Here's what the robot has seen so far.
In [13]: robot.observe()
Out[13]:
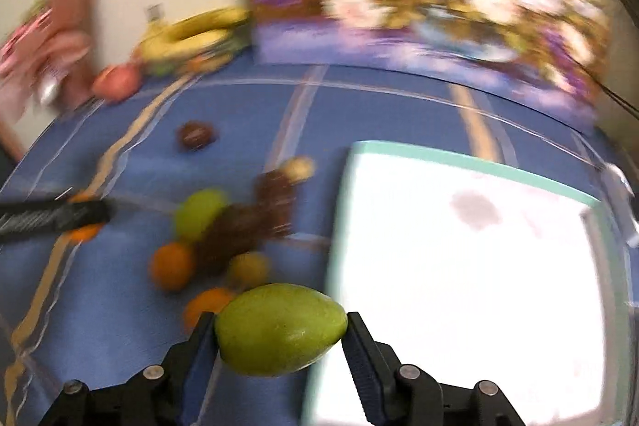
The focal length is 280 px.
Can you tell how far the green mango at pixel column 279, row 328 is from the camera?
About 97 millimeters.

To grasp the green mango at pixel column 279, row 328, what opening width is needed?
About 36 millimeters, judging by the image.

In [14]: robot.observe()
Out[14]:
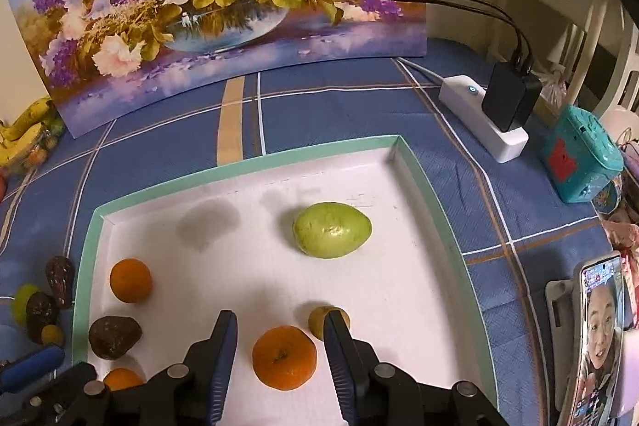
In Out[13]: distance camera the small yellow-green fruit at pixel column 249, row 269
Looks like 189 millimeters.

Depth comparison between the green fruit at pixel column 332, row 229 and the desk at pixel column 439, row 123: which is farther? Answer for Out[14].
My answer is the desk.

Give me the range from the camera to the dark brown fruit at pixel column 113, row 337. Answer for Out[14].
Approximately 174 millimeters.

